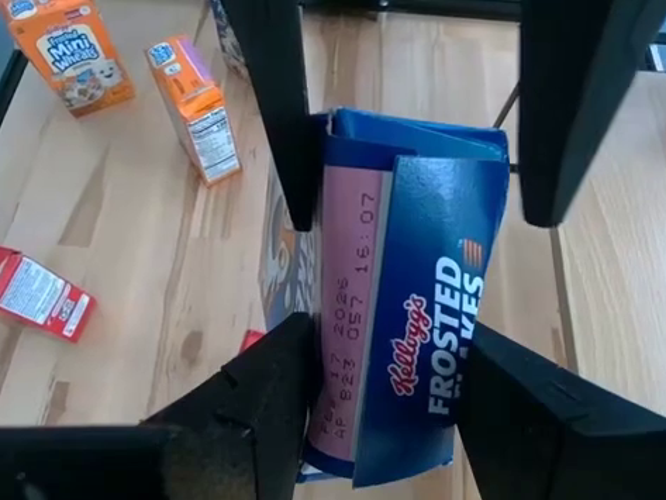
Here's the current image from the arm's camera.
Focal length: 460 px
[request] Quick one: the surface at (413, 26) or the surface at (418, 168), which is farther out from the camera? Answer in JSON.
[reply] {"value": "surface at (413, 26)"}
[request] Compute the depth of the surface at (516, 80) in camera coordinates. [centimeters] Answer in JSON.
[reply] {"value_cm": 54.9}
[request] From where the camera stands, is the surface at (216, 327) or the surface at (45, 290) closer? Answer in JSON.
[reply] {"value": "surface at (45, 290)"}
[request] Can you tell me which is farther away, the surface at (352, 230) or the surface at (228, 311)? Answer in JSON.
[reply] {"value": "surface at (228, 311)"}
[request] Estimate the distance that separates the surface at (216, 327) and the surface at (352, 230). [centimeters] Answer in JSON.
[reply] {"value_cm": 36.8}
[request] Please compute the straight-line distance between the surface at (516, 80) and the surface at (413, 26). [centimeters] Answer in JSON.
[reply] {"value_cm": 14.8}
